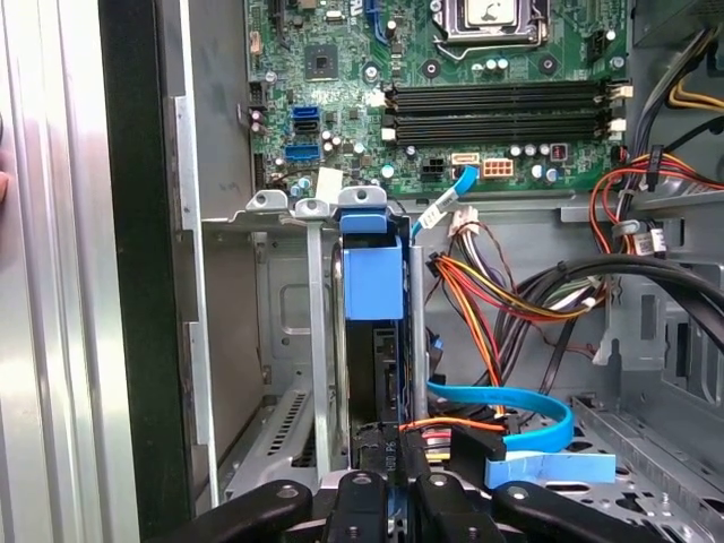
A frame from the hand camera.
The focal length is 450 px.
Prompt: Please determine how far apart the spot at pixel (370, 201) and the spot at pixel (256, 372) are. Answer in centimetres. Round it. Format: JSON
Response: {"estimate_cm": 19}

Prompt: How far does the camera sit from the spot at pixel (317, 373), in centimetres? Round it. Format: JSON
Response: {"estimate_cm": 17}

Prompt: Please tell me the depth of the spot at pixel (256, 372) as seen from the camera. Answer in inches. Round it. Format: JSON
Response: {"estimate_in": 12}

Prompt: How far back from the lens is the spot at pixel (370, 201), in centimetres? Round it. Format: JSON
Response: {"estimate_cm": 16}

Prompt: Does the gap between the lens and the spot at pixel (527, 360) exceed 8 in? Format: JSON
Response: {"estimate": true}

